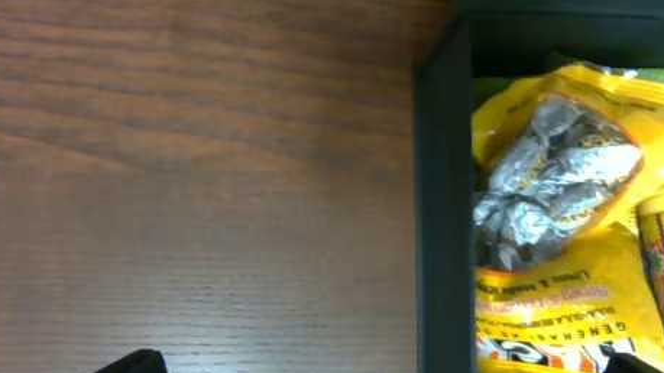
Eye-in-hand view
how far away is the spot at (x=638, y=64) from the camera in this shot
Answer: approx. 21.6 centimeters
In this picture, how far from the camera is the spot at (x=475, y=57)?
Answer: approx. 20.7 centimeters
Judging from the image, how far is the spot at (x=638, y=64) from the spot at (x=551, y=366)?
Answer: approx. 15.0 centimeters
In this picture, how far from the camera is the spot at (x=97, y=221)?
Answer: approx. 24.2 centimeters
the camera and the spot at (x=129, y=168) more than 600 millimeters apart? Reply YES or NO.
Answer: NO
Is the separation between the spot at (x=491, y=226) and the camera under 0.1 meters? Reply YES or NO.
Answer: NO
